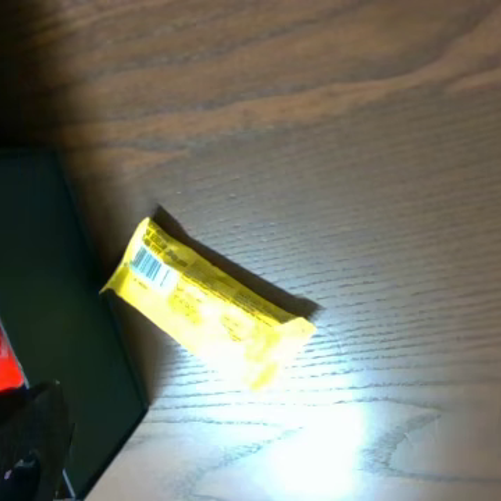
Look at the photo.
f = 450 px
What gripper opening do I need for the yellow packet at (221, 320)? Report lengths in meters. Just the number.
0.051

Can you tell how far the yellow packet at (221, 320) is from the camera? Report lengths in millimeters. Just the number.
258

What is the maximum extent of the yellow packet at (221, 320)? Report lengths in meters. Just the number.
0.114

